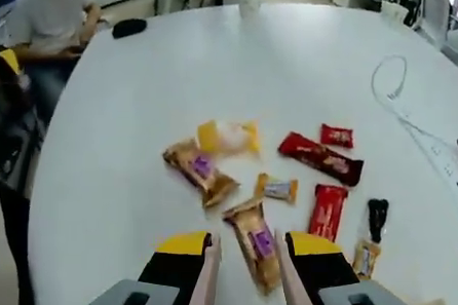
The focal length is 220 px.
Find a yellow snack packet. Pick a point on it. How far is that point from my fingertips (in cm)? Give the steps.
Where the fingertips would meet: pixel (267, 221), depth ≈ 12.8 cm
Yellow snack packet: pixel (219, 139), depth ≈ 22.8 cm
Ahead = object depth - fingertip depth = 22.8 - 12.8 = 10.0 cm
Right of the fingertips ≈ -4.3 cm
Down from the fingertips ≈ -4.8 cm
Straight-line distance = √(ahead² + right² + down²) = √(10.0² + (-4.3)² + (-4.8)²) = 11.9 cm
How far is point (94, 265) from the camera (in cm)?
14.5
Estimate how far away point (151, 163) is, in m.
0.228
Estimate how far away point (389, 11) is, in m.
0.621
